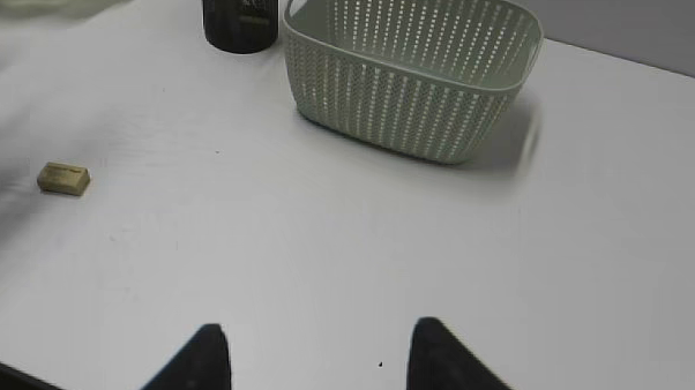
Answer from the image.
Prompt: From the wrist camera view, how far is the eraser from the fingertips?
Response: ~386 millimeters

